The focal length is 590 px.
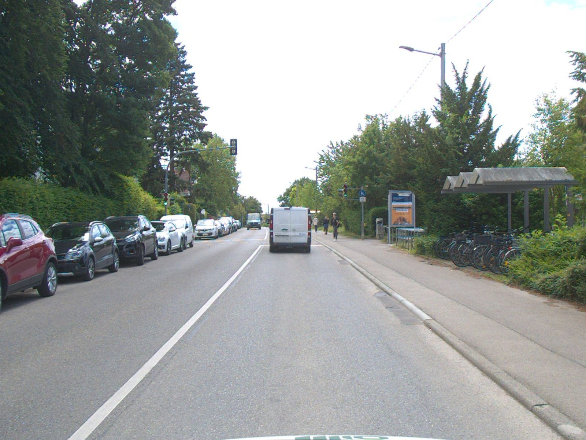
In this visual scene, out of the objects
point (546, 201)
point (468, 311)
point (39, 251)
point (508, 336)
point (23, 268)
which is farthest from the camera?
point (546, 201)

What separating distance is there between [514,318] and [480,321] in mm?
648

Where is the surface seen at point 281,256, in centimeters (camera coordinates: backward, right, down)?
(-2313, -44, 135)

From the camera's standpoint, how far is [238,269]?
1725cm

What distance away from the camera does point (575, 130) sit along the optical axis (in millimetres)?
9609

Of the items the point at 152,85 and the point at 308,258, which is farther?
the point at 152,85

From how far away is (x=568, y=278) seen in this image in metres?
10.6

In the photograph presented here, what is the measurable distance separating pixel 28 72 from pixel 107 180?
6.64 meters

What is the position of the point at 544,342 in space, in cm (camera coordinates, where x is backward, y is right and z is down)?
(-704, 302, 140)

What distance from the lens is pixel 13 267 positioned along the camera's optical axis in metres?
10.6

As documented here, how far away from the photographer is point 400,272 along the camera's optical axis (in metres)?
15.9

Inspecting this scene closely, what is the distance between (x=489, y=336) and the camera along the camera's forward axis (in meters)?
7.43

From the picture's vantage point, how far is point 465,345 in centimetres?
691

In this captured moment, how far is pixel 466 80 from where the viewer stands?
79.1 ft

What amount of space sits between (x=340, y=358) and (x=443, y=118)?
18.6m

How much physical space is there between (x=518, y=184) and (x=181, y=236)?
16.7 m

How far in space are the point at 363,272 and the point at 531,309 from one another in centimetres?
740

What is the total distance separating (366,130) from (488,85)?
66.0ft

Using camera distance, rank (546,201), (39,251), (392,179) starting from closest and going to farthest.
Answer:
(39,251) → (546,201) → (392,179)

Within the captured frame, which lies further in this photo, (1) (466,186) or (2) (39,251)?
(1) (466,186)

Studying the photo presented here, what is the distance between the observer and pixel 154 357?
6.50m

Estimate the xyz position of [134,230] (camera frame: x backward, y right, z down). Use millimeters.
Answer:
(-20226, -5363, 321)

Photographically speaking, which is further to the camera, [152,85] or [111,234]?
[152,85]
